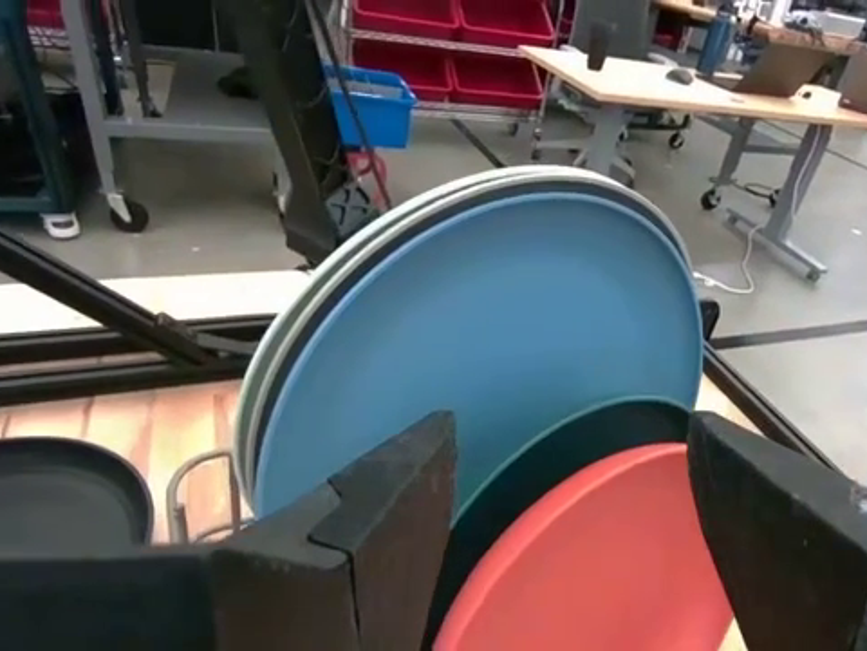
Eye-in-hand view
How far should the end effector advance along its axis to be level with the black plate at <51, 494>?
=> 23.0 centimetres
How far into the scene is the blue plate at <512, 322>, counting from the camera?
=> 28.6 centimetres
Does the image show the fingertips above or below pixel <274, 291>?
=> below
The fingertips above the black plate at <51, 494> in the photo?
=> yes
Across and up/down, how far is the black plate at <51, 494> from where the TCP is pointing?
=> 32.7 centimetres to the left and 18.8 centimetres down
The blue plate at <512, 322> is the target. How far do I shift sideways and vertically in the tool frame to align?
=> 1.4 centimetres to the left and 4.3 centimetres down
